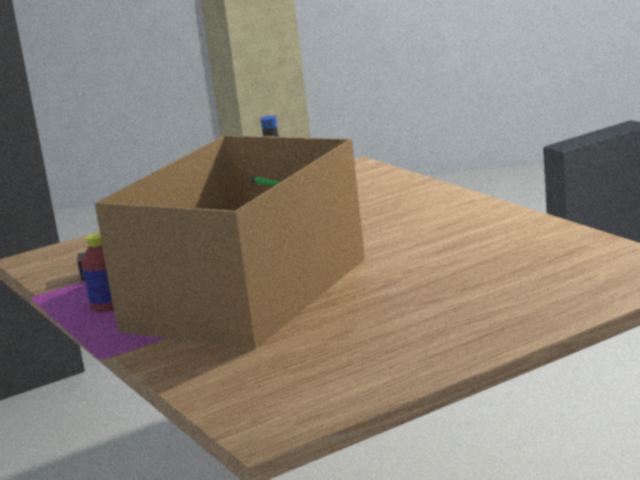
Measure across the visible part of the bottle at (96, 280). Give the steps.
Actual span ≈ 13.1 cm
Edge pixels: (88, 235), (102, 311)
Span in pixels = √((102 - 88)² + (311 - 235)²) = 77 px
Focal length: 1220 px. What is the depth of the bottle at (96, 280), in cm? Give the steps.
Distance from the camera = focal length × actual span / span in pixels = 1220 × 13.1 / 77 = 207.6 cm
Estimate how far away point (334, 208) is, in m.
2.033
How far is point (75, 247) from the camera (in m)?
2.389
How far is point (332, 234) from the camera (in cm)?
203.3
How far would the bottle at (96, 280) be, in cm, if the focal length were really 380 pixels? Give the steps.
Distance from the camera = focal length × actual span / span in pixels = 380 × 13.1 / 77 = 64.6 cm
